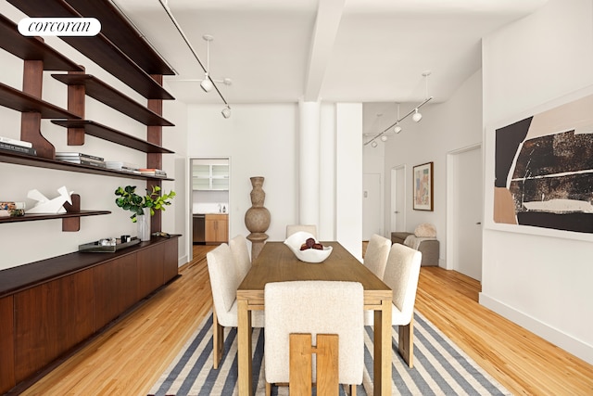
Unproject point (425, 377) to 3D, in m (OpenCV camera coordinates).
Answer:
(0.89, 1.23, 2.24)

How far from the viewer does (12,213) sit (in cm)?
214

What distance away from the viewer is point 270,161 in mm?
6047

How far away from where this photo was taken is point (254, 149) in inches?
239

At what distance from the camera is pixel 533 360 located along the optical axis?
2.47 m

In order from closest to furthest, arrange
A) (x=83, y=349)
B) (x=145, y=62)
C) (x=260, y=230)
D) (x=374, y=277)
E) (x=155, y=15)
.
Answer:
(x=374, y=277), (x=83, y=349), (x=155, y=15), (x=145, y=62), (x=260, y=230)

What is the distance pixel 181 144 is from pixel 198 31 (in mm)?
2719

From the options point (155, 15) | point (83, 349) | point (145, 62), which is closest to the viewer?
point (83, 349)

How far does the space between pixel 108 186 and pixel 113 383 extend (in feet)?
6.88

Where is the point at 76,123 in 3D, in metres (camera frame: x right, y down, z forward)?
(-1.88, -0.63, 2.79)

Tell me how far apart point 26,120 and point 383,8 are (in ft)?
9.99

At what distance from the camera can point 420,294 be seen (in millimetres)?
4152

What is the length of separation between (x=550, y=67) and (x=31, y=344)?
436 centimetres

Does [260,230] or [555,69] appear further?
[260,230]

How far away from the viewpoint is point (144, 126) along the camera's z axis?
4.35 meters

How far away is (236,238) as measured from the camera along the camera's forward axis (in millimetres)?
3047

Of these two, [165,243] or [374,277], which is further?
[165,243]

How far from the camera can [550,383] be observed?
7.13 ft

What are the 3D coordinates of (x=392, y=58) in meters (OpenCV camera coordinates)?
(1.18, -1.72, 4.03)

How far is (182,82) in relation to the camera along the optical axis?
4852 millimetres

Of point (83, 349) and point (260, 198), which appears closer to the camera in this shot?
point (83, 349)

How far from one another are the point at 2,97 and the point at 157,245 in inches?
77.8

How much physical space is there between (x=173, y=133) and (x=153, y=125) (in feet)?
3.82
